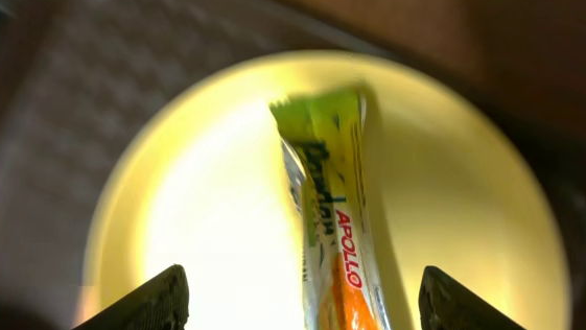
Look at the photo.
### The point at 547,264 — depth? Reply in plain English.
From where the picture was taken, the point at 547,264 is about 126 millimeters away.

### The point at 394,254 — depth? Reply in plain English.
From where the picture was taken, the point at 394,254 is about 148 millimeters away.

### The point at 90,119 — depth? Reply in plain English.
From where the picture was taken, the point at 90,119 is about 173 millimeters away.

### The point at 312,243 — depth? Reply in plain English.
From where the picture was taken, the point at 312,243 is about 139 millimeters away.

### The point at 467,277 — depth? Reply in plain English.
From where the picture was taken, the point at 467,277 is about 143 millimeters away.

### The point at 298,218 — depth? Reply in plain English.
From where the picture was taken, the point at 298,218 is about 153 millimeters away.

